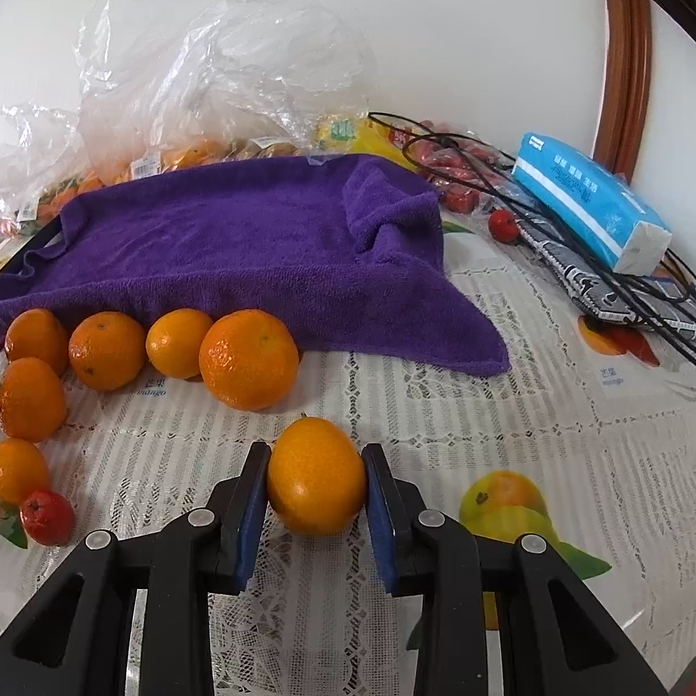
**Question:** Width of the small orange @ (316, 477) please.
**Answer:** about 2.9 cm

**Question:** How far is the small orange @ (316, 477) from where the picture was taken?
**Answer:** about 9.2 cm

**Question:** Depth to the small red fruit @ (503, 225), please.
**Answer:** about 23.0 cm

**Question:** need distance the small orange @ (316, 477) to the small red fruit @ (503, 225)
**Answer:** about 24.9 cm

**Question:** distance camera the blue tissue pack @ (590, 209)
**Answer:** about 19.2 cm

